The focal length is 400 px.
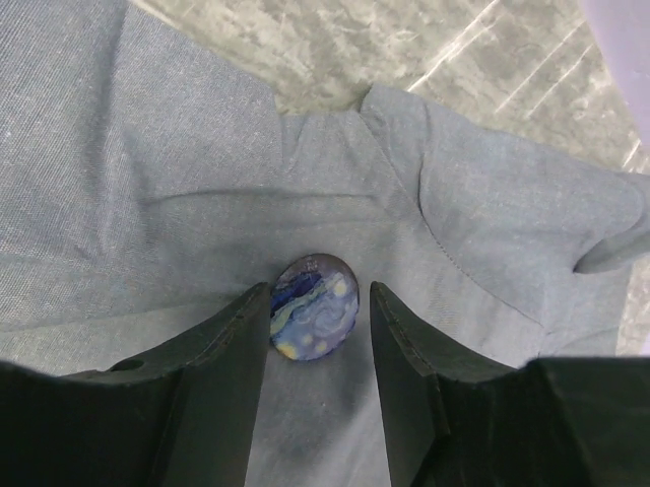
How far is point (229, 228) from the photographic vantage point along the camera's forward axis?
14.2 cm

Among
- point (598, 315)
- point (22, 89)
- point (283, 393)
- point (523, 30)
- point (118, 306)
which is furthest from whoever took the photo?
point (598, 315)

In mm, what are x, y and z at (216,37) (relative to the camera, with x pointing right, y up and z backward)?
(-37, 66, -128)

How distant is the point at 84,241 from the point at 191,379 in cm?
7.7

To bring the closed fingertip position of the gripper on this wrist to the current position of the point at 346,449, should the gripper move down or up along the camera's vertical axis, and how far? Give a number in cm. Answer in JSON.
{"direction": "down", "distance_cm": 8.3}

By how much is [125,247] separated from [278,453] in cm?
11.1

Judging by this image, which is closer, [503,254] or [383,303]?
[383,303]

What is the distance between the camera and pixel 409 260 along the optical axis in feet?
0.61

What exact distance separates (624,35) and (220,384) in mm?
303

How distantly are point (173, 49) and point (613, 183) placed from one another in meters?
0.26

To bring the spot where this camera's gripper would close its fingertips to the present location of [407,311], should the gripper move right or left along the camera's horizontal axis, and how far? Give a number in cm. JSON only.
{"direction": "right", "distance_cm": 2.6}

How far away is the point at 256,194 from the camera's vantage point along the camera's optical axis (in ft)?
0.47

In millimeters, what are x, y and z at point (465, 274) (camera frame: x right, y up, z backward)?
(70, -17, -210)

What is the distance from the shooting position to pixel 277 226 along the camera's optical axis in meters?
0.15

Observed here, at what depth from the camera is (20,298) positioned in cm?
11.3

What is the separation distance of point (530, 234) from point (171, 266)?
19.0cm

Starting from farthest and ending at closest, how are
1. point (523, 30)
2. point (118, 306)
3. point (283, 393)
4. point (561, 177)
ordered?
1. point (561, 177)
2. point (523, 30)
3. point (283, 393)
4. point (118, 306)

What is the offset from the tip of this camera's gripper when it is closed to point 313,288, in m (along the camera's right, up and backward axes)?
(-0.002, 0.000, -0.008)

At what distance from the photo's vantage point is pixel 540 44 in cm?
21.2

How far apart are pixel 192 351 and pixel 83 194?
67 millimetres

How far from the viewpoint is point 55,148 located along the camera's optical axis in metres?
0.11

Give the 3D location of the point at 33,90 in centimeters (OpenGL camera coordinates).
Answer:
(-8.1, 4.1, -10.6)

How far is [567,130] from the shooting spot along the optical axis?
0.24 metres

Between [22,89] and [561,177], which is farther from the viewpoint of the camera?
[561,177]

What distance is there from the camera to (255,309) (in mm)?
116

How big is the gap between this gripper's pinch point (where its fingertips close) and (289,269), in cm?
1.4
